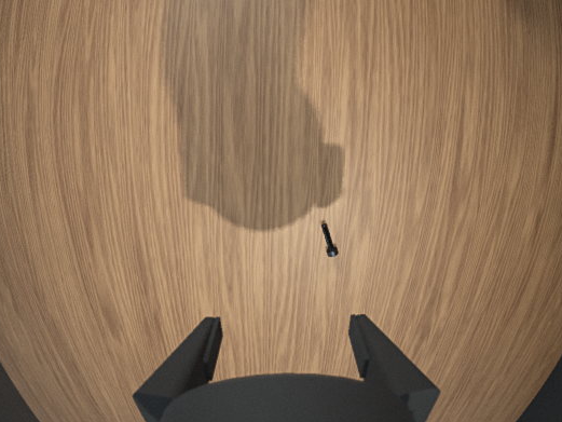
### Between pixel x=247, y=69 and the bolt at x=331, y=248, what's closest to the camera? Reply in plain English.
That would be pixel x=247, y=69.

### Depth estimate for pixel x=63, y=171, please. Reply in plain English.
Around 9.3 inches.

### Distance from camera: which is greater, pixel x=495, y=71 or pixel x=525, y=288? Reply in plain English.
I'd go with pixel x=525, y=288.

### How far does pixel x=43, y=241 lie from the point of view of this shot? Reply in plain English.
The depth is 10.2 inches.

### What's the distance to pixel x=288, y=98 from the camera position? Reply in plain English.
Approximately 8.5 inches.

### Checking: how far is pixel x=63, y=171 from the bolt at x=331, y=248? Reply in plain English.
~10.1 inches

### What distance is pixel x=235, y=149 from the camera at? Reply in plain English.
About 9.0 inches from the camera.

